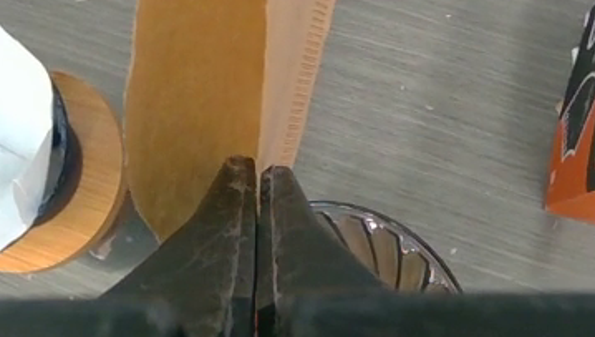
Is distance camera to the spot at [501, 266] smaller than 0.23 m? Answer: Nope
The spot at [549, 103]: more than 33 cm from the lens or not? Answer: Yep
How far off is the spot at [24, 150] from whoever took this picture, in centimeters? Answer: 26.6 cm
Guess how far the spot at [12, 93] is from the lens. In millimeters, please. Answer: 271 mm
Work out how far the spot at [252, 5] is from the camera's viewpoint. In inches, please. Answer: 4.5 in
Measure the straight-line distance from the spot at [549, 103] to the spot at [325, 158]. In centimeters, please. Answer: 14.7 cm
